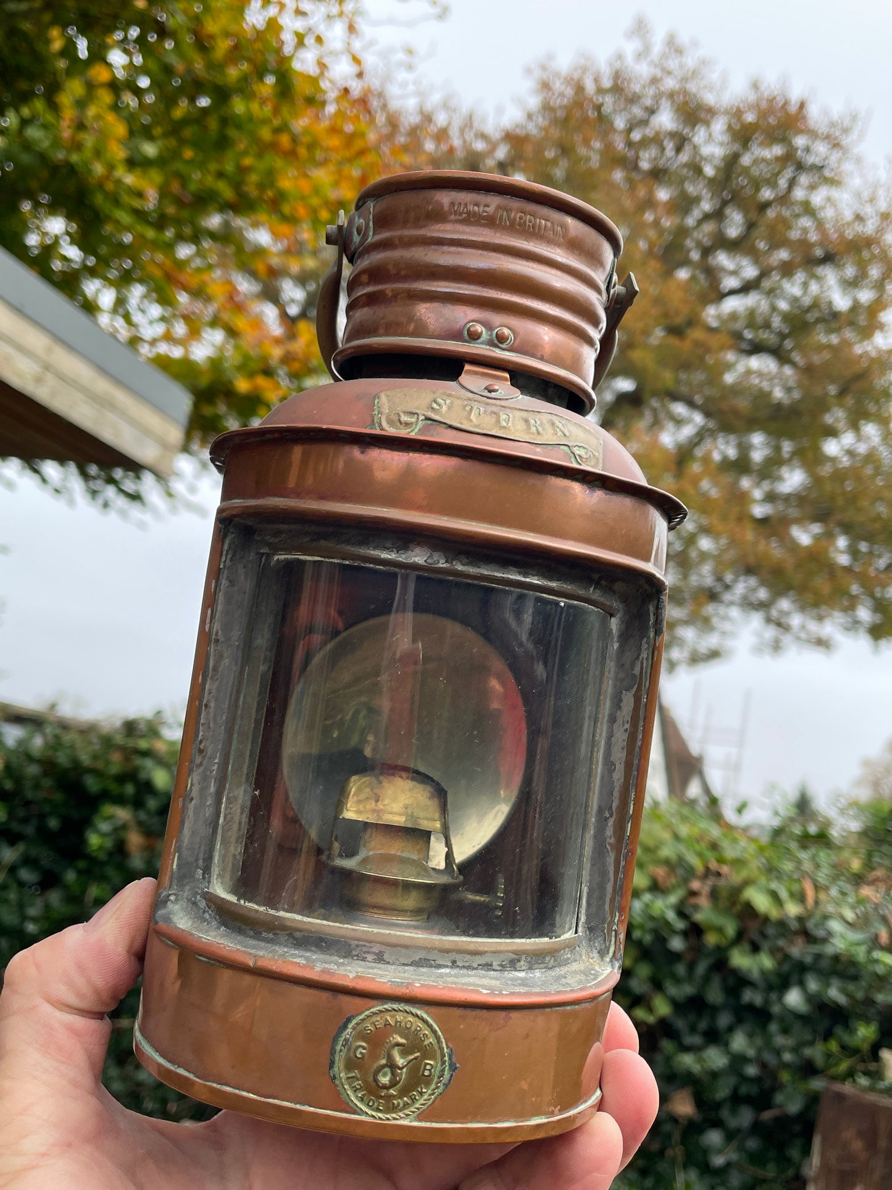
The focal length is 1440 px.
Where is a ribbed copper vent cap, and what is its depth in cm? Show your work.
Location: (481, 277)
Edge pixels: (331, 239), (631, 299)
Size in the image = √((631 - 331)² + (299 - 239)²) = 306 px
Actual size ≈ 7.7 cm
Distance = focal length × actual size / size in the image = 1440 × 7.7 / 306 = 36.2 cm
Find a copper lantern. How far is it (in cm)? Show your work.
Location: (421, 694)
Edge pixels: (357, 1129), (492, 180)
Size in the image = √((492 - 357)² + (1129 - 180)²) = 959 px
Actual size ≈ 23.1 cm
Distance = focal length × actual size / size in the image = 1440 × 23.1 / 959 = 34.7 cm
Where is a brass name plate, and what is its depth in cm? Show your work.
Location: (484, 422)
Edge pixels: (375, 400), (600, 443)
Size in the image = √((600 - 375)² + (443 - 400)²) = 229 px
Actual size ≈ 5.4 cm
Distance = focal length × actual size / size in the image = 1440 × 5.4 / 229 = 34.0 cm
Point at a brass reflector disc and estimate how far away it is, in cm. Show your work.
Location: (441, 726)
Edge pixels: (289, 714), (525, 738)
Size in the image = √((525 - 289)² + (738 - 714)²) = 237 px
Actual size ≈ 5.7 cm
Distance = focal length × actual size / size in the image = 1440 × 5.7 / 237 = 34.6 cm
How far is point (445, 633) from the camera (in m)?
0.346
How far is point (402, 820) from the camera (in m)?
0.345
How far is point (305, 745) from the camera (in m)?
0.351
